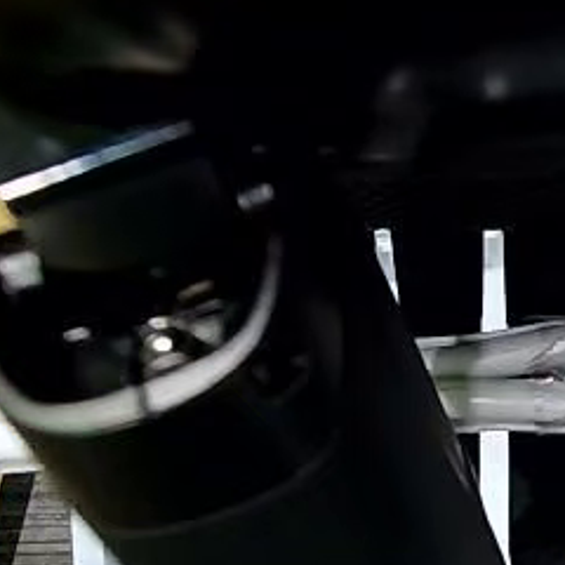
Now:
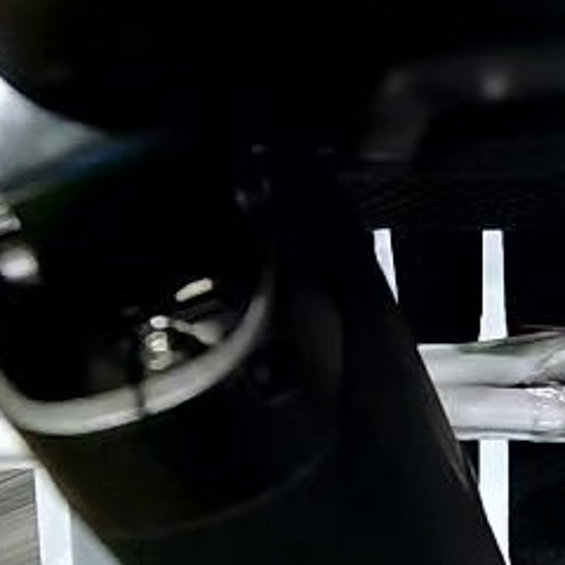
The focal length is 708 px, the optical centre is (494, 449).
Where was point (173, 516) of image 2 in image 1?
on the gripper
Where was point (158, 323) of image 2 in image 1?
on the gripper
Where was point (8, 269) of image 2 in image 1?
on the gripper
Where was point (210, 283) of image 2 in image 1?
on the gripper
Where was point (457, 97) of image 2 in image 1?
on the gripper
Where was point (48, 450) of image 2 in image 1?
on the gripper
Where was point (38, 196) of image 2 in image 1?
on the gripper
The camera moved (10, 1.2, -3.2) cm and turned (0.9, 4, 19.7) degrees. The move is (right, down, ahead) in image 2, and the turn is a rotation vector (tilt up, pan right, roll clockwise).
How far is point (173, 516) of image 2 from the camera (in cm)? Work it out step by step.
Same point in image 1: it moves with the camera, so can't triangulate
Depth: about 5.8 cm
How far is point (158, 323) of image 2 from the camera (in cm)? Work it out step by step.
Same point in image 1: it moves with the camera, so can't triangulate
Depth: about 5.5 cm
